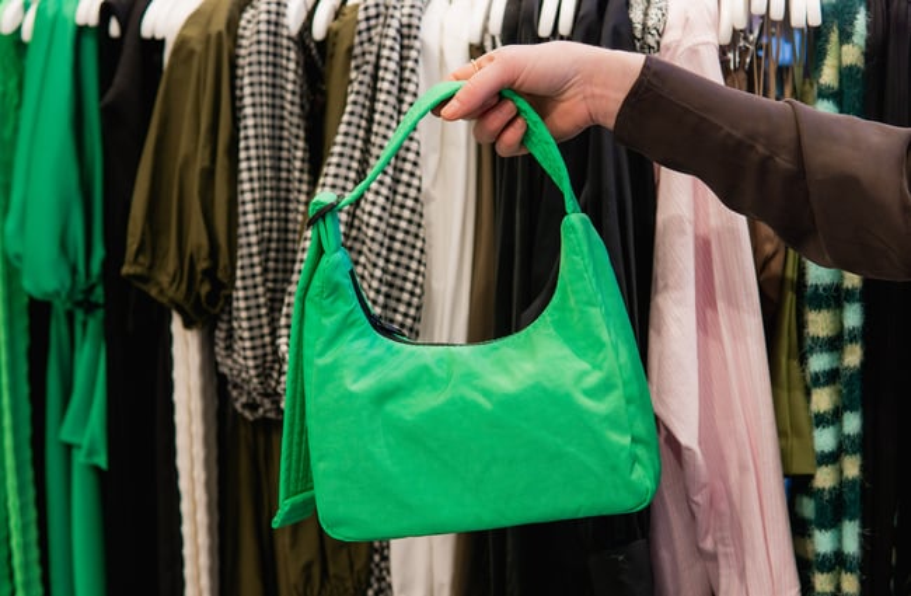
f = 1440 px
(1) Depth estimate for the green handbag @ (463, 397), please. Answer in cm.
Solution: It's 107.7 cm away.
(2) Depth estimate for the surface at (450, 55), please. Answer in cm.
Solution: It's 140.5 cm away.
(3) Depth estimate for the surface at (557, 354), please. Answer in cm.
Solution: It's 108.6 cm away.
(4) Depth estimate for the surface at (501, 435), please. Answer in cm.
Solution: It's 107.4 cm away.
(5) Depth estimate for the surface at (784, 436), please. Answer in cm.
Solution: It's 136.4 cm away.
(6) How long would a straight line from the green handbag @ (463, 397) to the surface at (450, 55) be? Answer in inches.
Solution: 17.8 in or so.
